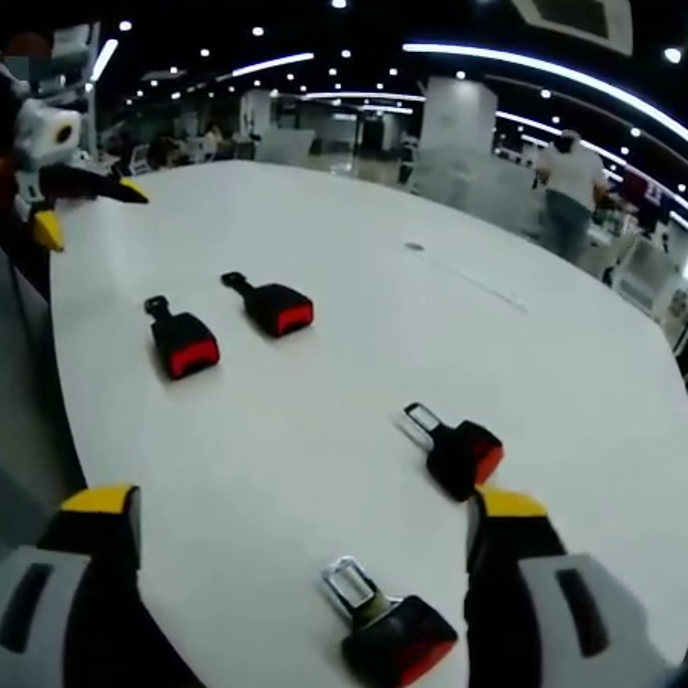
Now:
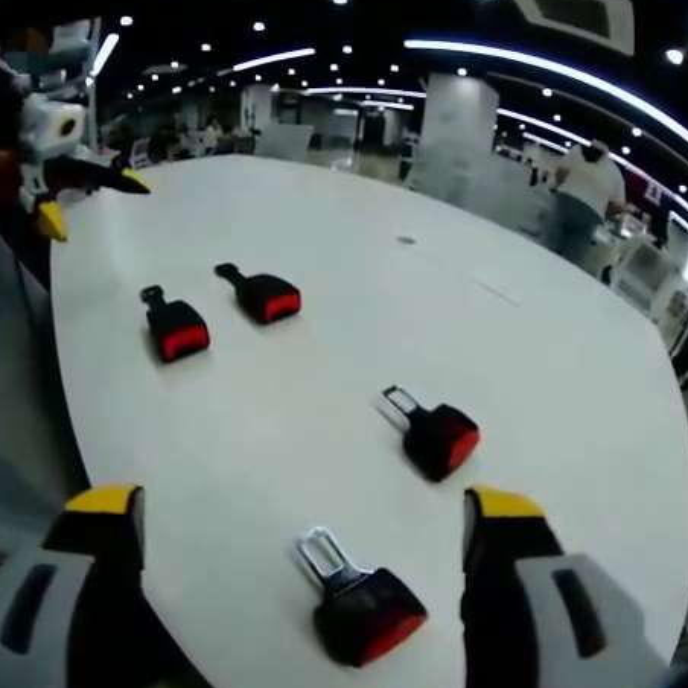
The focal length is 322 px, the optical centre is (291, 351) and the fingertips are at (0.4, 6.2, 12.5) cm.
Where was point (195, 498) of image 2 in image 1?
[211, 524]
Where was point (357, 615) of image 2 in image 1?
[385, 642]
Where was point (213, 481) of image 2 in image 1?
[230, 506]
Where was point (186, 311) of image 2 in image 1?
[193, 324]
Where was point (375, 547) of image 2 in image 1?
[397, 567]
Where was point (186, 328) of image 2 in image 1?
[194, 342]
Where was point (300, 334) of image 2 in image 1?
[312, 346]
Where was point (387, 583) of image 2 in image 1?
[417, 610]
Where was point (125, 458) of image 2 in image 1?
[133, 480]
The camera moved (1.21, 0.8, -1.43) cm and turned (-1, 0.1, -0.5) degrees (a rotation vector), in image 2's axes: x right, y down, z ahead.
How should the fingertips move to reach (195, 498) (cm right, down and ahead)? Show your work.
Match in image 1: (211, 524)
Lens distortion: too large to triangulate
Estimated depth ~ 18.9 cm
Right of the camera ~ -6.3 cm
Down from the camera ~ 9.6 cm
Offset = (right, down, depth) - fingertips = (-6.3, 9.6, 18.9) - (0.4, 6.2, 12.5) = (-6.7, 3.4, 6.4) cm
If I closed now, would that point be between the fingertips? no
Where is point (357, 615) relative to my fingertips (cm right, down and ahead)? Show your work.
Match in image 1: (385, 642)
Lens distortion: too large to triangulate
Estimated depth ~ 11.7 cm
Right of the camera ~ 3.3 cm
Down from the camera ~ 13.1 cm
Offset = (right, down, depth) - fingertips = (3.3, 13.1, 11.7) - (0.4, 6.2, 12.5) = (2.9, 6.9, -0.8) cm
If I closed now, would that point be between the fingertips? no
